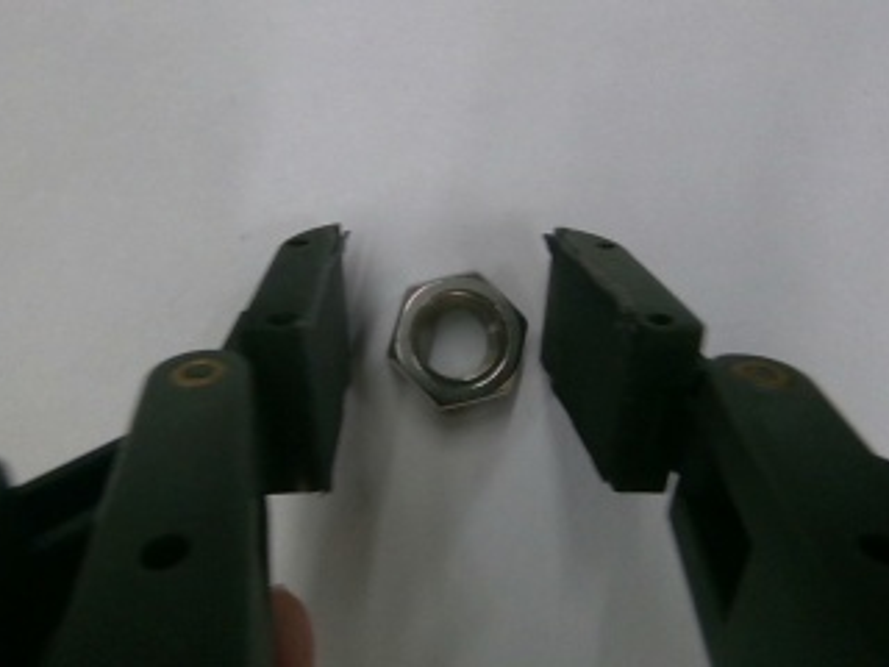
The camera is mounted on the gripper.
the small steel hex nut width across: 1 inch
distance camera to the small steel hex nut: 4 inches
